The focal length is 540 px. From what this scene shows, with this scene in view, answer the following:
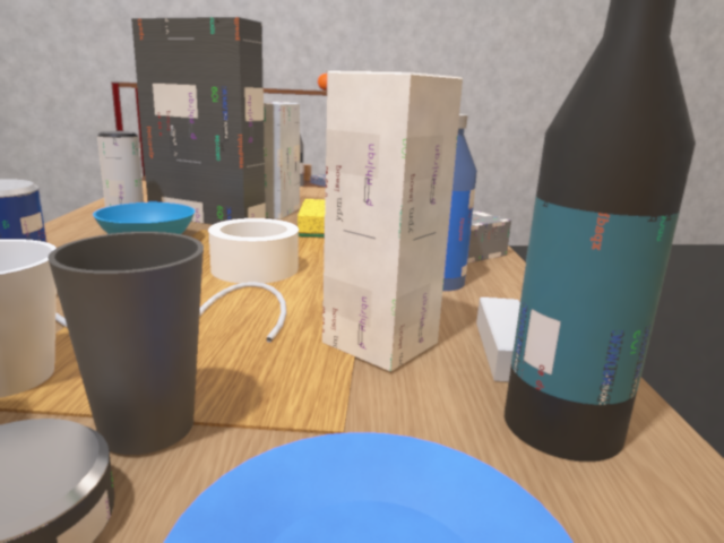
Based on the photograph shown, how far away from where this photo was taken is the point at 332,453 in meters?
0.296

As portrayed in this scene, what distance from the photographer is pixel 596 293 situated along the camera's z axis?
287mm

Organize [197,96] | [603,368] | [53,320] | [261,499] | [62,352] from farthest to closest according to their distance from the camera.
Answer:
[197,96] > [62,352] > [53,320] > [603,368] > [261,499]

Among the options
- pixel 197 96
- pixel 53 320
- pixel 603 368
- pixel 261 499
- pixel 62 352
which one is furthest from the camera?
pixel 197 96

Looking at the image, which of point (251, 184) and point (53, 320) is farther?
point (251, 184)

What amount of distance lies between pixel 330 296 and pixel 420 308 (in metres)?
0.072

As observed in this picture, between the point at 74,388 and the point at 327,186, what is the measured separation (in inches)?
8.97

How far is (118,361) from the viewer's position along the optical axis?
0.914ft

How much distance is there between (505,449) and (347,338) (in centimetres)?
15.1

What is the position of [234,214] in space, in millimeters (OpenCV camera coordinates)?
(-189, -85, 795)

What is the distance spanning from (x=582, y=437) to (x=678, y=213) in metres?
0.137

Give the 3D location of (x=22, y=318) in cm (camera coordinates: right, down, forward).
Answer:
(-21.8, 3.0, 34.3)

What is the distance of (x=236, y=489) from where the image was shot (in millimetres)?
266

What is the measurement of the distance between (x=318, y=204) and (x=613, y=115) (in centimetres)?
59.0

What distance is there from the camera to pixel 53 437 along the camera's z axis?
0.266 meters

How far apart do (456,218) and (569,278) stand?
0.904 feet

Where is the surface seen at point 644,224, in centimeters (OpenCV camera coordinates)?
(14.4, -2.4, 27.3)

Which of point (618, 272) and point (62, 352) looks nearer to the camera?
point (618, 272)

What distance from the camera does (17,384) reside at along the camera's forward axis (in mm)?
356

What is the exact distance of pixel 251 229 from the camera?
64.5cm

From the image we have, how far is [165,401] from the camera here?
30.0cm

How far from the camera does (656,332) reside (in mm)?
2391

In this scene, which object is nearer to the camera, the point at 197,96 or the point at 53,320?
the point at 53,320
